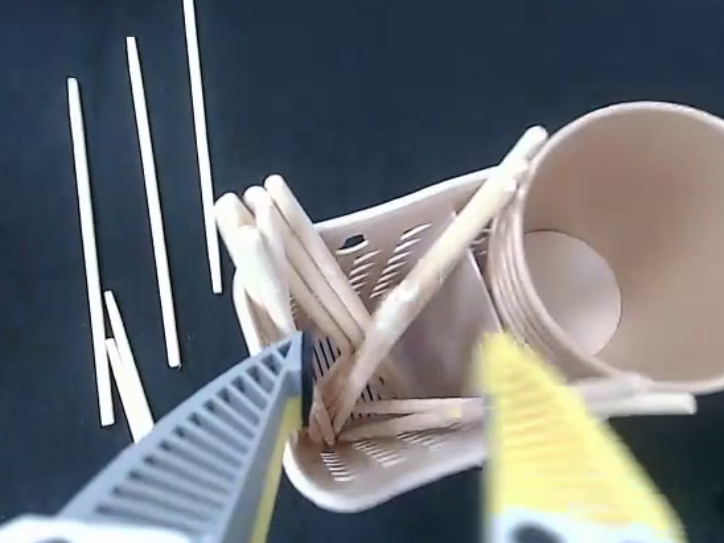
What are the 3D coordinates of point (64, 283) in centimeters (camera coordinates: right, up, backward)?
(-15.9, -0.6, -31.7)

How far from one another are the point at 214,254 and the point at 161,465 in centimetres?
24.9

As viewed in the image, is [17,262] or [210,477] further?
[17,262]

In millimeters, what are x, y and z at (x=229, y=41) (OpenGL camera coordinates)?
(-82, 142, -364)

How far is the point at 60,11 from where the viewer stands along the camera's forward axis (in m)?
0.35

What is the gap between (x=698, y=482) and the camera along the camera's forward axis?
13.06 inches

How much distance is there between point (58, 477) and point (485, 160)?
289 mm

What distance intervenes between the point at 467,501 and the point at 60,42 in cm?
34.7

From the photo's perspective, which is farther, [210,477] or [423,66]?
[423,66]

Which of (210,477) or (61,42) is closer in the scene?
(210,477)

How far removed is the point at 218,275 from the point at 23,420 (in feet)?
0.39

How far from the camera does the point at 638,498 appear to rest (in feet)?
0.27

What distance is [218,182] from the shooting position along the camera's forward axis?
1.118 feet

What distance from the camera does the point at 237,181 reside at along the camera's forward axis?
1.123 feet

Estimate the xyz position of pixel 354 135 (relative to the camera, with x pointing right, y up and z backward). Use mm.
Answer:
(-4, 82, -358)

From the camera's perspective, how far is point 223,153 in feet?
1.13

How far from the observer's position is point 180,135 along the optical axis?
34.5 cm

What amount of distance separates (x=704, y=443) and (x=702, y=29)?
269mm

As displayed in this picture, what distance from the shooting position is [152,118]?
34.6 cm

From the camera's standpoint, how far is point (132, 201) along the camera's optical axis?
13.10 inches

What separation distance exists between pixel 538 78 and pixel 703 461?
9.50 inches
